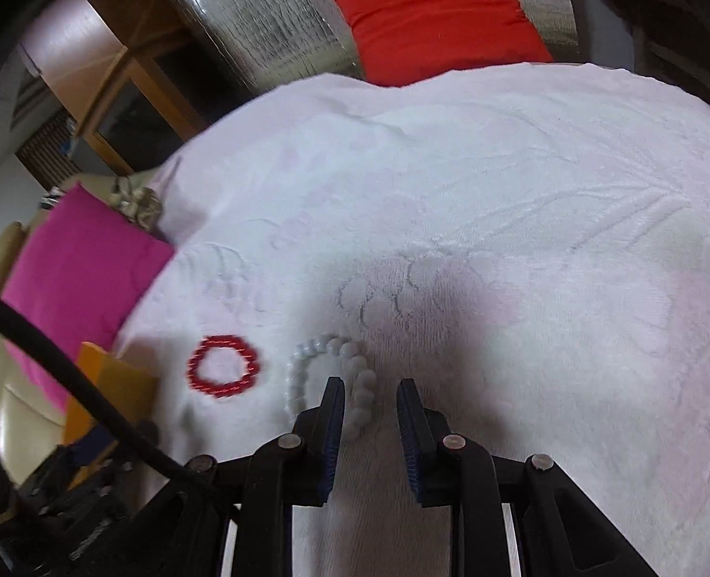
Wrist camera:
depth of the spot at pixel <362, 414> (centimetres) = 13.3
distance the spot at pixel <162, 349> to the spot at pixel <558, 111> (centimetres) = 46.1
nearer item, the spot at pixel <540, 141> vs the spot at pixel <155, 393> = spot at pixel <540, 141>
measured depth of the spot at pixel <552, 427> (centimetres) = 9.0
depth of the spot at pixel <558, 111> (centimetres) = 19.4
